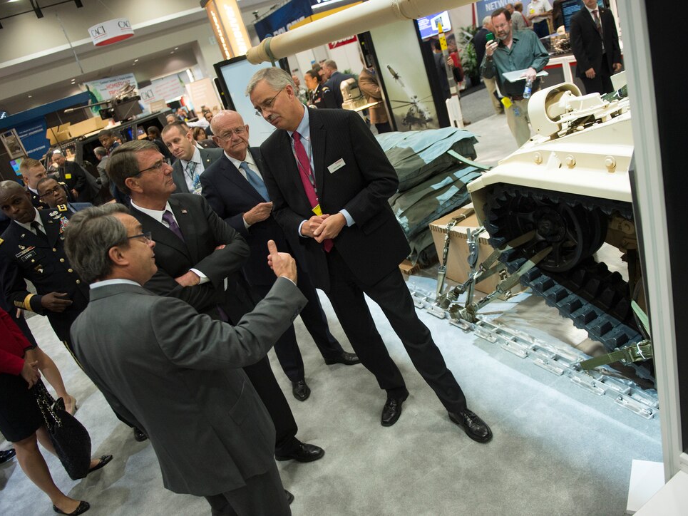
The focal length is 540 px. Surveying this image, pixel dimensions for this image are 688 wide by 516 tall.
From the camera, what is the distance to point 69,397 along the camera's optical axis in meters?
4.36

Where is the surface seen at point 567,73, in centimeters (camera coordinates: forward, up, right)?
(682, 236, 285)

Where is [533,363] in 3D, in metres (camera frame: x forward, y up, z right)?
(2.92, -0.58, 1.03)

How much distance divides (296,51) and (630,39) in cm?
319

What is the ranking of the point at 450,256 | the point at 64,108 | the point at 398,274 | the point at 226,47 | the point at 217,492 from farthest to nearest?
the point at 64,108 → the point at 226,47 → the point at 450,256 → the point at 398,274 → the point at 217,492

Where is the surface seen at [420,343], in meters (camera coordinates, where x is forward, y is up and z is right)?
(2.52, -0.40, 0.36)

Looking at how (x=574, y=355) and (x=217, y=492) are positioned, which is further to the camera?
(x=574, y=355)

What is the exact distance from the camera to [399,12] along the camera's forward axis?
2.60 m

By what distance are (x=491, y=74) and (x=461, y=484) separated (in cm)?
493

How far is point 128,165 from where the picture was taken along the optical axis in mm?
2176

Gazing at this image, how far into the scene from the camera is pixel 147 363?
1.51 meters

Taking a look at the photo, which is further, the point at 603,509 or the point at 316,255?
the point at 316,255

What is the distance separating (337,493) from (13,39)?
56.0ft

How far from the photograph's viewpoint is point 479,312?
3585 millimetres

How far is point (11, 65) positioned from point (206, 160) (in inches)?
594

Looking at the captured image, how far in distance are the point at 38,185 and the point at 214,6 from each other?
14.5 ft

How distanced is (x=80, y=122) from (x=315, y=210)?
1000 cm

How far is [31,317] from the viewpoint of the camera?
7.64 m

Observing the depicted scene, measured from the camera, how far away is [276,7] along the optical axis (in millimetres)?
8561

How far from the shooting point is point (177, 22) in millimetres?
16397

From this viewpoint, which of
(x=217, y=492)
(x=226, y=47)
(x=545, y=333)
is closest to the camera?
(x=217, y=492)

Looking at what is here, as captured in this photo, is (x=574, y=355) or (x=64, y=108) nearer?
(x=574, y=355)

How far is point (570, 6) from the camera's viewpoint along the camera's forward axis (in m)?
7.42
